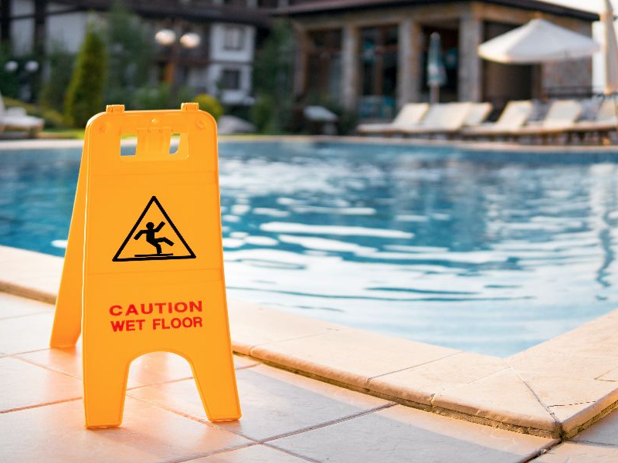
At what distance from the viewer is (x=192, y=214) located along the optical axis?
112 inches

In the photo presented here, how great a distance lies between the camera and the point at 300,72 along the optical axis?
32505 millimetres

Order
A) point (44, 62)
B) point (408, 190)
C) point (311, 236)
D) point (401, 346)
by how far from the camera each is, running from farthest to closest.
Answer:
point (44, 62) > point (408, 190) > point (311, 236) > point (401, 346)

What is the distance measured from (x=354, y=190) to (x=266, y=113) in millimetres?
15912

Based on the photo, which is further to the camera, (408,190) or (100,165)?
(408,190)

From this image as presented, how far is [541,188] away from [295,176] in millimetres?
4039

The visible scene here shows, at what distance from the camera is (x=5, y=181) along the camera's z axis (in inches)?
499

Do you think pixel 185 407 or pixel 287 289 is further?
pixel 287 289

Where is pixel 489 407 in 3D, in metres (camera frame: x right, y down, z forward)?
(0.55, 0.54, 2.75)

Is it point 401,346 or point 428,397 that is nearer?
point 428,397

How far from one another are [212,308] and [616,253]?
17.4ft

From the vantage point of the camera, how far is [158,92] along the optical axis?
25.1 m

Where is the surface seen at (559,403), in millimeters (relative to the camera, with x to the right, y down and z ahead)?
(770, 530, 2757)

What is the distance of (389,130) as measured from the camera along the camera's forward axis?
933 inches

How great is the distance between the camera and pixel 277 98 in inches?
1247

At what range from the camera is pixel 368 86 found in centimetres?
3167

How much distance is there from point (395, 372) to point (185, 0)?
38.0 meters

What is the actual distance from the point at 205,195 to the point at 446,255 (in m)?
4.74

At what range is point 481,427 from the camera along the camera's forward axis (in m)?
2.72

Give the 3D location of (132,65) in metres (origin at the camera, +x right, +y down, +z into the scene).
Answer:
(-5.59, -5.28, 28.61)

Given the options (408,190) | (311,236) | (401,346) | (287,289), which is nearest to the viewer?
(401,346)

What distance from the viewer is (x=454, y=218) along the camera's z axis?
374 inches

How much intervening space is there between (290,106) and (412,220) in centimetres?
1892
